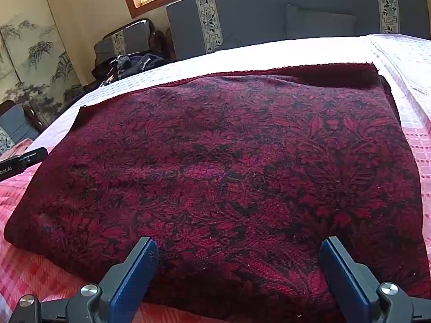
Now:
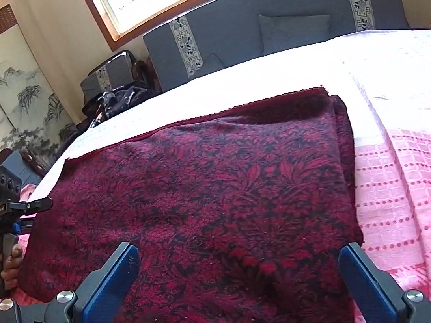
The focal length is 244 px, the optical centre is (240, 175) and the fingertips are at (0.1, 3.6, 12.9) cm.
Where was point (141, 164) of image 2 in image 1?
[178, 105]
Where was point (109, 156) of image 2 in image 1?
[136, 99]
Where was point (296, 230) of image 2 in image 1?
[368, 180]
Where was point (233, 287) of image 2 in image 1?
[302, 237]
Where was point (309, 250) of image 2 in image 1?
[384, 199]
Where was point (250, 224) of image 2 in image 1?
[319, 171]
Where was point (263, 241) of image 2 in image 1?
[335, 190]
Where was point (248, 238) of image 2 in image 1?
[318, 186]
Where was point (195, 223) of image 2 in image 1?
[254, 161]
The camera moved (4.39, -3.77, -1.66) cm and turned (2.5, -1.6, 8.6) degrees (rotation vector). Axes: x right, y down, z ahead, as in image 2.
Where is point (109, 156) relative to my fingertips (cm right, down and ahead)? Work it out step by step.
Same point in image 1: (136, 99)
Lens distortion: too large to triangulate
Estimated depth ≈ 29.2 cm
Right of the camera ≈ -17.4 cm
Down from the camera ≈ -2.4 cm
Offset = (right, down, depth) - fingertips = (-17.4, -2.4, 29.2) - (0.1, 3.6, 12.9) = (-17.5, -6.0, 16.3) cm
Between the fingers? no
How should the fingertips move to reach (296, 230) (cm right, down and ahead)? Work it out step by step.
Same point in image 1: (368, 180)
Lens distortion: too large to triangulate
Estimated depth ≈ 14.0 cm
Right of the camera ≈ 3.4 cm
Down from the camera ≈ 3.3 cm
Offset = (right, down, depth) - fingertips = (3.4, 3.3, 14.0) - (0.1, 3.6, 12.9) = (3.3, -0.3, 1.1) cm
Between the fingers? maybe
